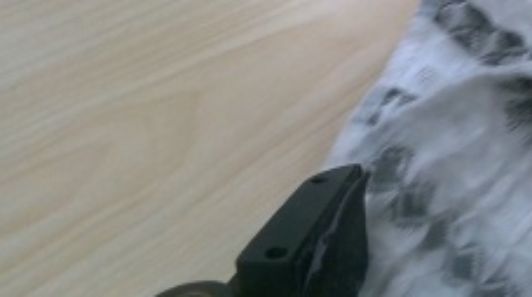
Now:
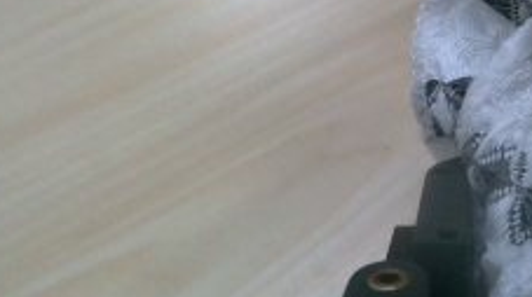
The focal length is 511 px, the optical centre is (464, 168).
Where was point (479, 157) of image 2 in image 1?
moved
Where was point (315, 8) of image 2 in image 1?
out of view
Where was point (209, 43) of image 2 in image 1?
out of view
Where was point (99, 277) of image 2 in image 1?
[280, 41]
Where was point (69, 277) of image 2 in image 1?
[253, 41]
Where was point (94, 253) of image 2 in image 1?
[274, 24]
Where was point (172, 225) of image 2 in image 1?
[341, 5]
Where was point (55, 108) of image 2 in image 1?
out of view
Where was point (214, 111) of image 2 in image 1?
out of view
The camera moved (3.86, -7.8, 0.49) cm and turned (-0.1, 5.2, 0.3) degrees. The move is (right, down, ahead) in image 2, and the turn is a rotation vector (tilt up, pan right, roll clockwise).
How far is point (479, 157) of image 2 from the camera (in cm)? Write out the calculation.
In image 1: it moved, so can't triangulate
Depth ≈ 9.5 cm
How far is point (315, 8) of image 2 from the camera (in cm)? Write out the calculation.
In image 1: out of view, so can't triangulate
Depth ≈ 22.3 cm
